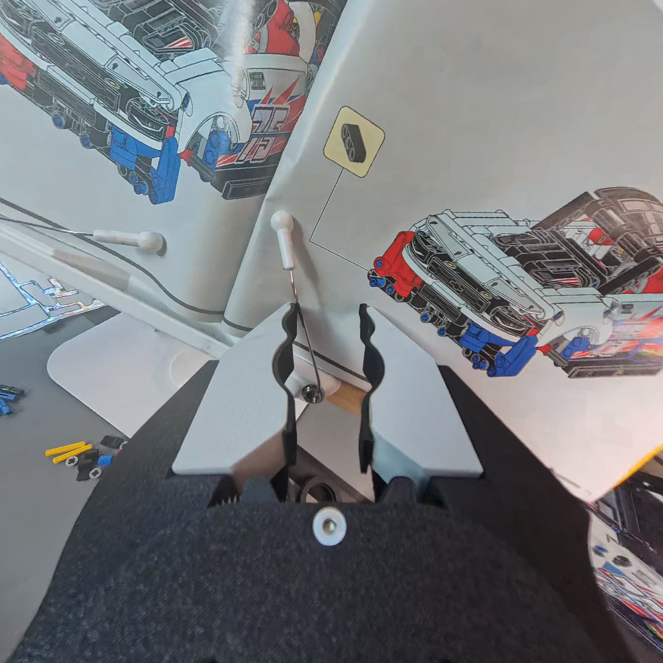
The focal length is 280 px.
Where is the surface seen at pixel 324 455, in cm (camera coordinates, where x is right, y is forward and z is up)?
(-0.8, 30.5, -13.6)

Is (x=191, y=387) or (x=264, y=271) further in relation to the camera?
(x=264, y=271)

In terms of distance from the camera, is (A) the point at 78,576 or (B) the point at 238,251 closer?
(A) the point at 78,576

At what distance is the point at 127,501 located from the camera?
56mm

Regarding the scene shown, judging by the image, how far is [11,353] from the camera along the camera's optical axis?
25.0 cm

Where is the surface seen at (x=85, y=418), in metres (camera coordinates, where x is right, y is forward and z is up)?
(-0.215, 0.243, -0.076)

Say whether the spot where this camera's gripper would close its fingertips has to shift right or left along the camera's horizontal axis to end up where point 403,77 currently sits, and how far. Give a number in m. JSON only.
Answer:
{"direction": "right", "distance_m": 0.027}

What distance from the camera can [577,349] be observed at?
0.145 m

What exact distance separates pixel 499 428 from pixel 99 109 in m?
0.189

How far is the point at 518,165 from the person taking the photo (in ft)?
0.370

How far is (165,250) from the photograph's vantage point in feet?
0.446

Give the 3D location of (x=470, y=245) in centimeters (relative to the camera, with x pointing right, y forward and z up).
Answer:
(6.4, 12.8, 3.9)

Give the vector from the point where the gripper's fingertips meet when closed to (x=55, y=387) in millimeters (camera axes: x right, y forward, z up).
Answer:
(-246, 95, -64)

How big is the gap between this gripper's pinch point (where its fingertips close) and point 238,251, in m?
0.054

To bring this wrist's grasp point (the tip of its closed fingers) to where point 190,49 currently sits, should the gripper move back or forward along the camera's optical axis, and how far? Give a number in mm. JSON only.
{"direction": "back", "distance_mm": 47}

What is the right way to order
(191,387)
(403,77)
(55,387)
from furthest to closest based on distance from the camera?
(55,387)
(403,77)
(191,387)

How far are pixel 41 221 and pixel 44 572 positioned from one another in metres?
0.225

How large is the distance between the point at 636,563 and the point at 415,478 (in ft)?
1.002

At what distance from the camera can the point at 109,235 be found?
0.132m

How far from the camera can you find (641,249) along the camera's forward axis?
120 millimetres

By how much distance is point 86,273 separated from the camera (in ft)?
0.470

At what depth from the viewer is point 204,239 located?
0.131 metres

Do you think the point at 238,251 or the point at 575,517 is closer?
the point at 238,251

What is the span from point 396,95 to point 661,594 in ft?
1.260

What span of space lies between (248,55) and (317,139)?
3.6cm

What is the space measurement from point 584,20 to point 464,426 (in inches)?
5.52

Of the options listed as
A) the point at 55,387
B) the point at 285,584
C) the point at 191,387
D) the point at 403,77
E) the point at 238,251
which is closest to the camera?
the point at 285,584
